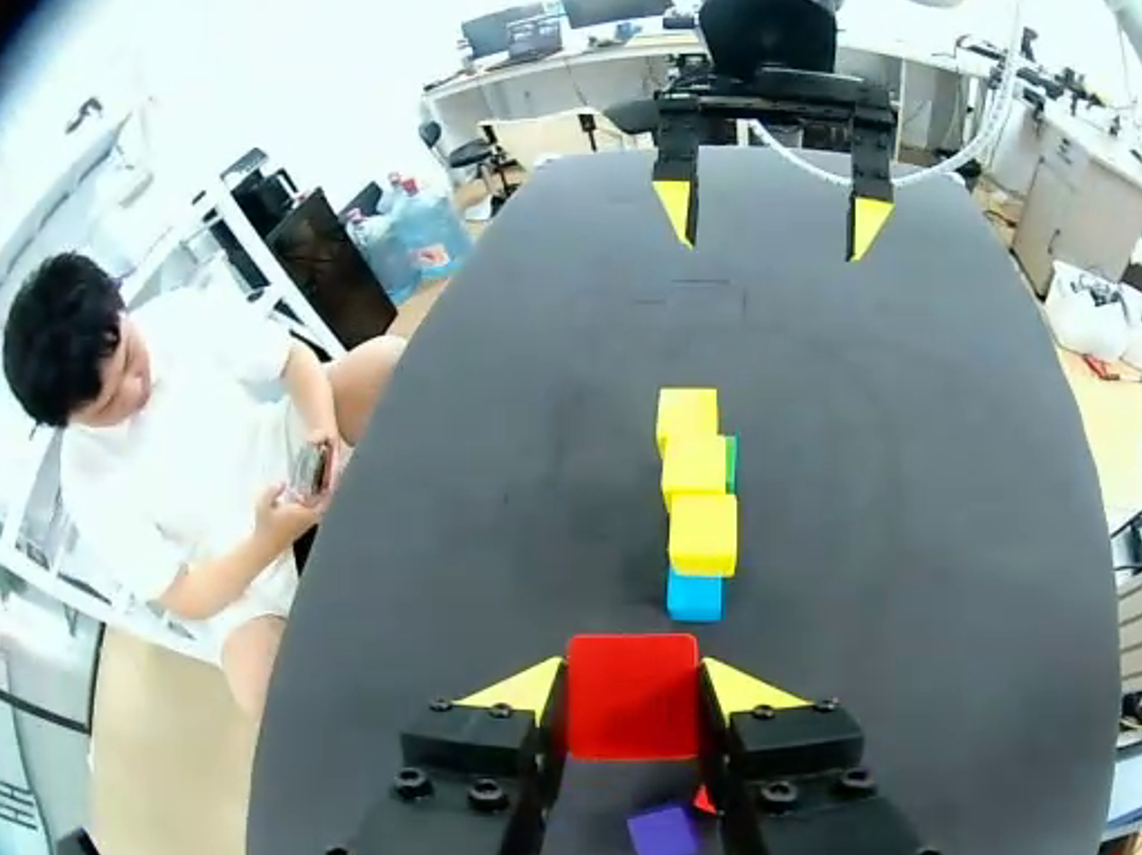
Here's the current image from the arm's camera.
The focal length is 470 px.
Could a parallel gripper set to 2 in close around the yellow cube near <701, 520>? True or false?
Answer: True
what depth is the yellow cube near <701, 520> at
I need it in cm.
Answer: 21.3
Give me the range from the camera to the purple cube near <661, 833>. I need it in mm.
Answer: 196
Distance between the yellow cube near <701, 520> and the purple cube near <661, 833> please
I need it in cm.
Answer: 16.6
